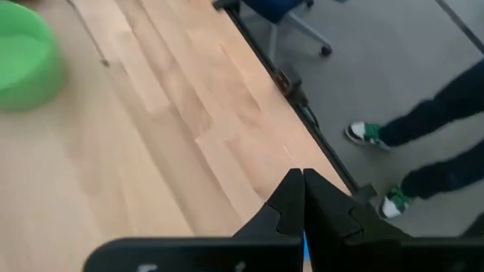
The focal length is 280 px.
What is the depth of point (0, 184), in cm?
29.7
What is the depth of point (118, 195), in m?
0.310
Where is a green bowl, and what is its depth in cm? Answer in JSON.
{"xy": [32, 70], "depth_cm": 29.1}
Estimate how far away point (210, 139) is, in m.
0.507
